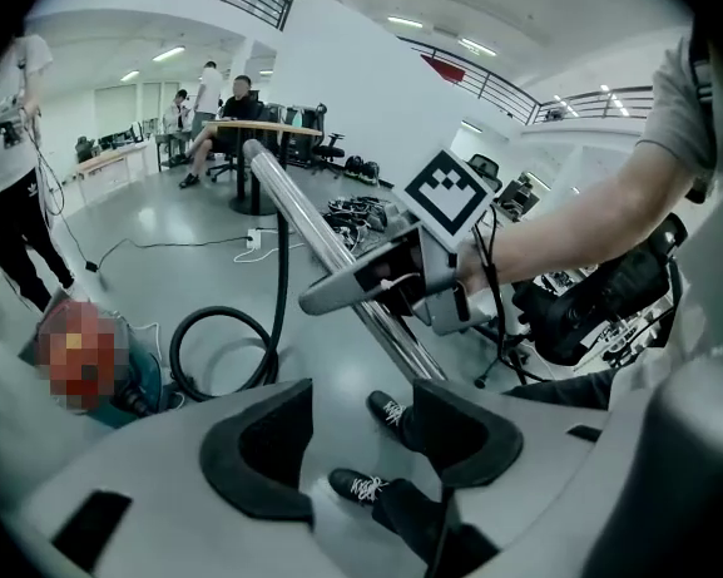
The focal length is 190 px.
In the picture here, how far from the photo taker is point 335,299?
0.546 ft

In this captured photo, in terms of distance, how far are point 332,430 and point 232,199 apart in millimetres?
2094

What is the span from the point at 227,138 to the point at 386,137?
2.786m

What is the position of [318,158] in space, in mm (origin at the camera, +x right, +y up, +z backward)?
(-819, 2521, -3198)

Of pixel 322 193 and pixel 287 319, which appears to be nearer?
pixel 287 319

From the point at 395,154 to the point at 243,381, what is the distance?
13.616 ft

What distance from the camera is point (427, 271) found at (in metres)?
0.148

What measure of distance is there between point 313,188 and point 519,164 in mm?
6590

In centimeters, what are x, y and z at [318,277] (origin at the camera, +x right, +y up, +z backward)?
(-27.0, 7.2, -118.5)

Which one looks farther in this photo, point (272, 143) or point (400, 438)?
point (272, 143)

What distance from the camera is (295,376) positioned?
72.8 centimetres

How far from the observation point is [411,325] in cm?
112.7

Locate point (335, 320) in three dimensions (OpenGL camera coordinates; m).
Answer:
(-0.139, -0.166, -0.990)

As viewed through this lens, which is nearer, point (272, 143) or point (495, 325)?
point (495, 325)

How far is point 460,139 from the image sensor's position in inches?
178.25

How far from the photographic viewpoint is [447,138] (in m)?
2.898

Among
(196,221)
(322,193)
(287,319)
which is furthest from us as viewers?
(322,193)

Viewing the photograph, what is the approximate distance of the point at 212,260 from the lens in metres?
1.015

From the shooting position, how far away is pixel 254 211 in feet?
4.887

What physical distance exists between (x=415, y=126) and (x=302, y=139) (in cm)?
210.3

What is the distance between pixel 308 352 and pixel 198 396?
1.598 ft

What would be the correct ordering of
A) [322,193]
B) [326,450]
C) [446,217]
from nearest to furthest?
[446,217] → [326,450] → [322,193]

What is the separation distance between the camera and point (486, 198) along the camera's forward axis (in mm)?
127
